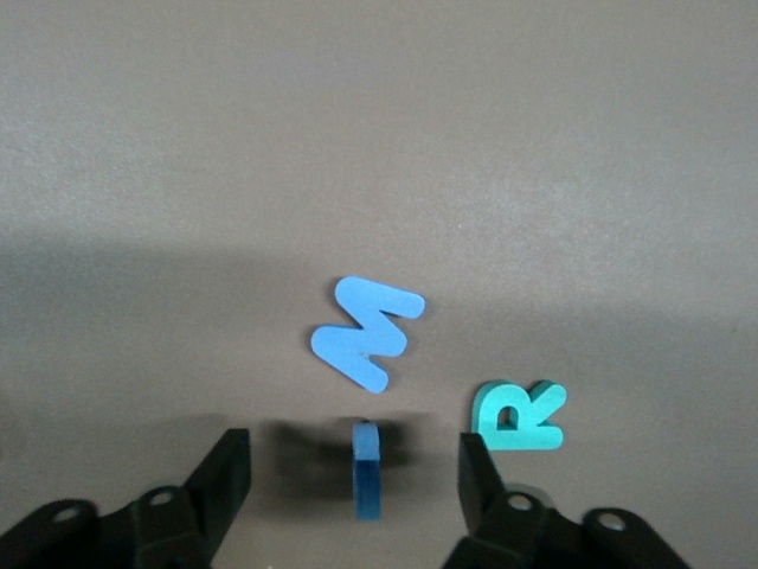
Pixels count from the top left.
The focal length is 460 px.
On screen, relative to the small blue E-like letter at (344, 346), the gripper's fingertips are lower.
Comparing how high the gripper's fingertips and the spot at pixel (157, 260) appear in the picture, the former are lower.
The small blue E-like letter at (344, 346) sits 4.2 cm from the gripper's fingertips.
